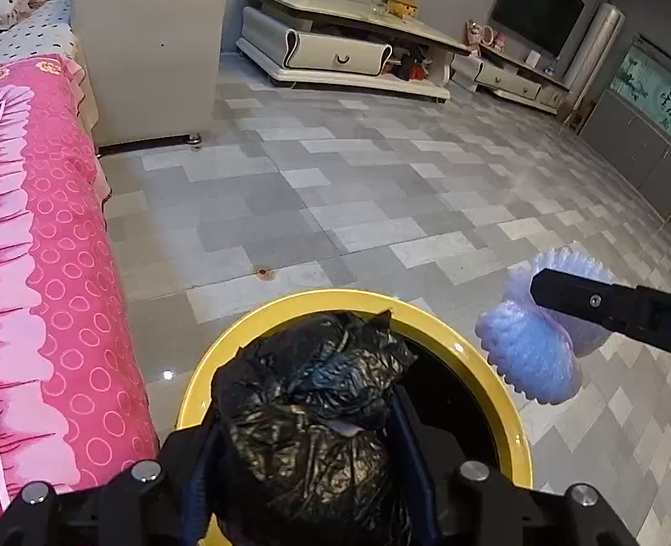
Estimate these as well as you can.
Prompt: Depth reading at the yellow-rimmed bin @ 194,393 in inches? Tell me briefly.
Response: Roughly 8.7 inches.

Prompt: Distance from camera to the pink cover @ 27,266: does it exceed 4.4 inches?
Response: Yep

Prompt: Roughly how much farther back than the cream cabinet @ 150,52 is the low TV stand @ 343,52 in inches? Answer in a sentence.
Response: The gap is 34.0 inches.

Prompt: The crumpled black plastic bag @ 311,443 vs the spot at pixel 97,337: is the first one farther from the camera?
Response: Nope

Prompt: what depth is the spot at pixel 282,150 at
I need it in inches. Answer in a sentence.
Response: I'd say 53.5 inches.

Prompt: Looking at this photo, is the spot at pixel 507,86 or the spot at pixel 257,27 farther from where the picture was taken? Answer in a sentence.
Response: It would be the spot at pixel 507,86.

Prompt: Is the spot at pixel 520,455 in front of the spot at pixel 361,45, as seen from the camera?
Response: Yep

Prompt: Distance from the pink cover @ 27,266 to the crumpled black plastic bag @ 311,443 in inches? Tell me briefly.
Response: Roughly 9.4 inches.

